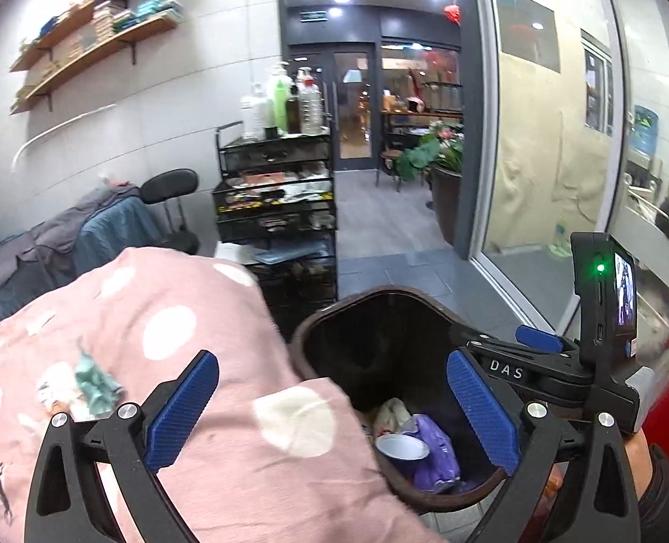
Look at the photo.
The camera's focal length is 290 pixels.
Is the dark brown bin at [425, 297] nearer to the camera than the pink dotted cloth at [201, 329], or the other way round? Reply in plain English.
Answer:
It's the pink dotted cloth.
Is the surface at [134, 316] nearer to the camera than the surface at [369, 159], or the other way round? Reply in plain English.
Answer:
It's the surface at [134, 316].
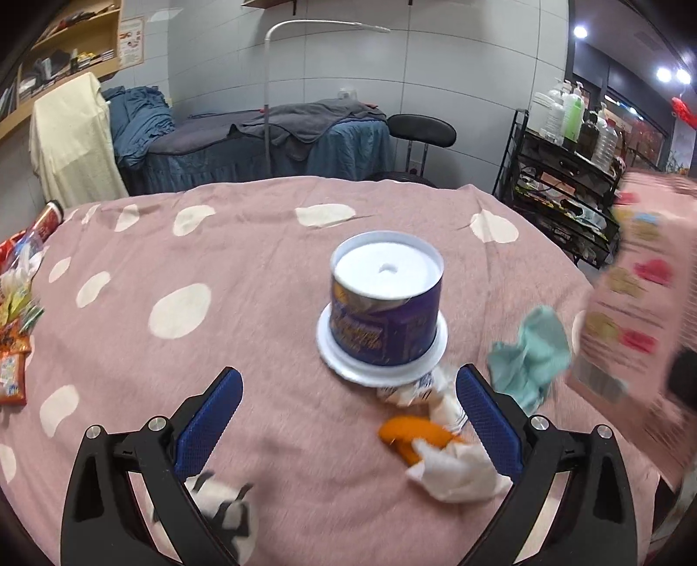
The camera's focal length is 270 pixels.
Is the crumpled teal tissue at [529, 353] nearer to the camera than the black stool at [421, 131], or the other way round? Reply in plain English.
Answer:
It's the crumpled teal tissue.
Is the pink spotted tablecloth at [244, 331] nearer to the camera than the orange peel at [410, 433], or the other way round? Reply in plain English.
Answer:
It's the orange peel.
